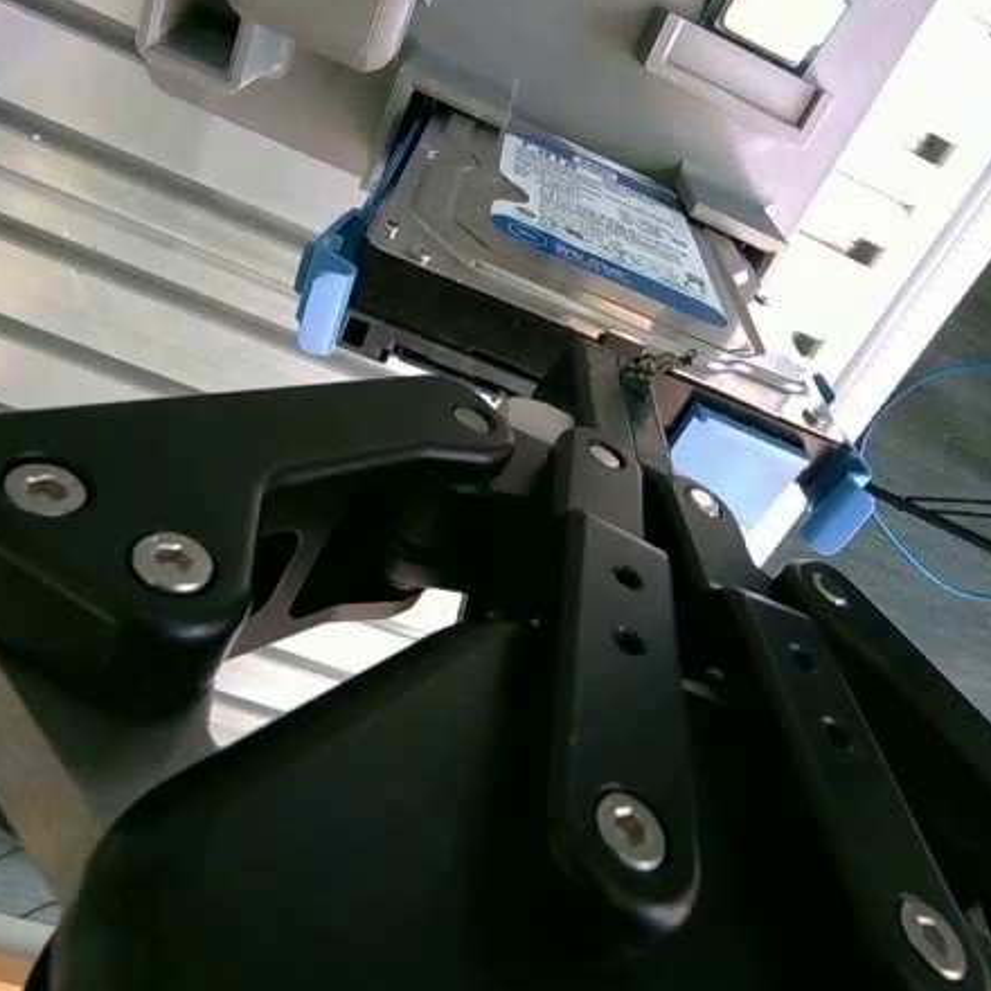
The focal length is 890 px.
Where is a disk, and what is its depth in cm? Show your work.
Pixel: (575, 221)
Opposite edges: (407, 169), (739, 302)
Size in pixels = sqrt((739 - 407)^2 + (302 - 169)^2) = 358 px
Real size ≈ 8.5 cm
Depth = focal length * real size / size in pixels = 890 * 8.5 / 358 = 21.1 cm
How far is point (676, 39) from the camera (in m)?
0.265
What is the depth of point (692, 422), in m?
0.171
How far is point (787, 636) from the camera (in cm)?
9.5
